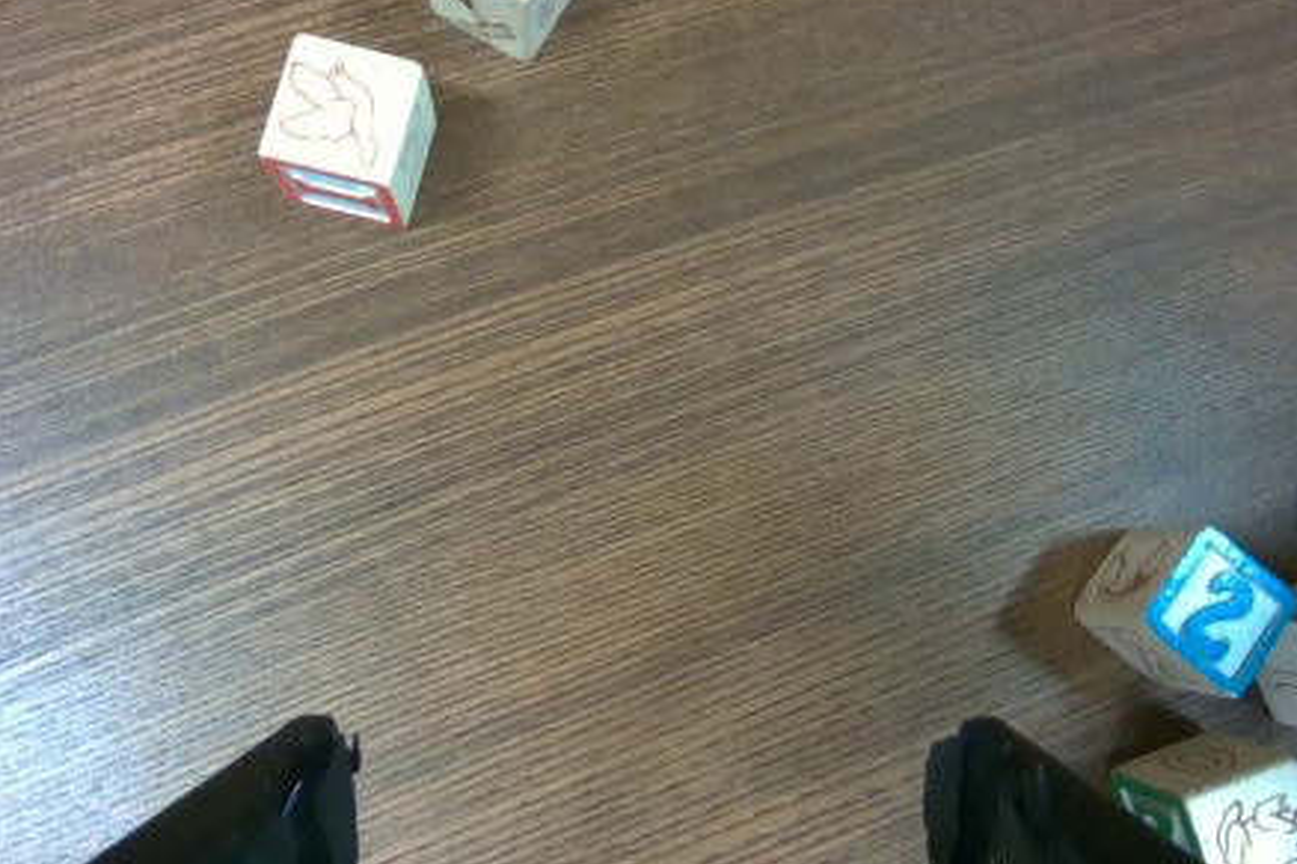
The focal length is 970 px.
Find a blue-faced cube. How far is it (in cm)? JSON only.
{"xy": [1182, 604], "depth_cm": 21.8}
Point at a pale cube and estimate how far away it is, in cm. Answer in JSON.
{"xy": [351, 114], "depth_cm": 21.3}
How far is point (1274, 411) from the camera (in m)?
0.26
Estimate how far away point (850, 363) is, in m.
0.25
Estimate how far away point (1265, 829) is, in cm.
21.2
